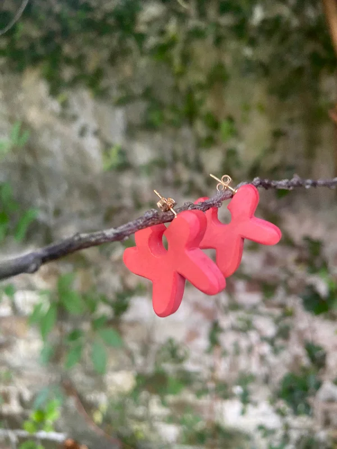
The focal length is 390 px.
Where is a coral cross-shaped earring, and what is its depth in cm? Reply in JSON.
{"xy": [174, 261], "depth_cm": 12.9}
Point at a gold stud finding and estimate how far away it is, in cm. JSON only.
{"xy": [165, 204], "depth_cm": 13.3}
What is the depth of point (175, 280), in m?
0.129
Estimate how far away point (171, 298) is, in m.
0.129
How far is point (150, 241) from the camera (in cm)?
13.9
